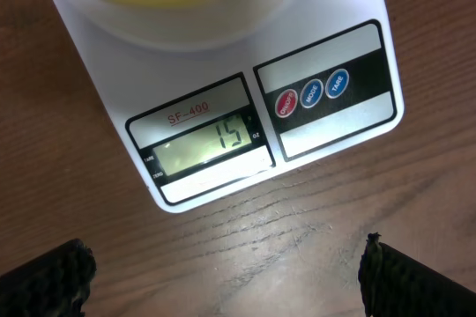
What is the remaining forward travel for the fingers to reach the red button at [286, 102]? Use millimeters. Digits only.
80
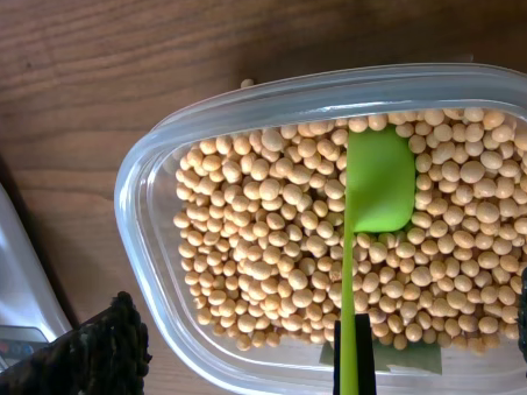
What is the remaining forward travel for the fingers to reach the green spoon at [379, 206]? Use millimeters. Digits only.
45
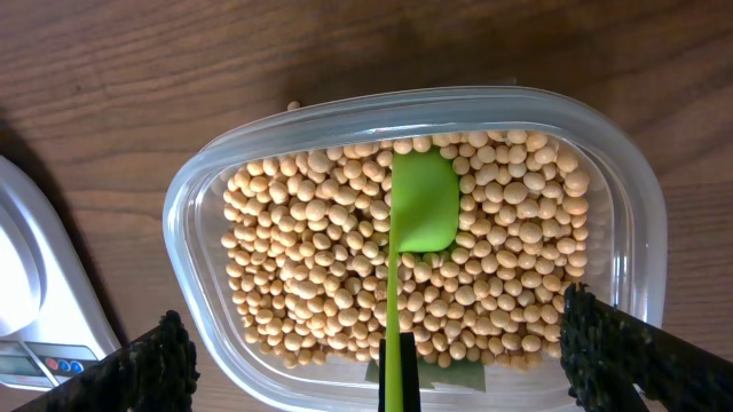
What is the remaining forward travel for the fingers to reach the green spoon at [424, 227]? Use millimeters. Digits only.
46
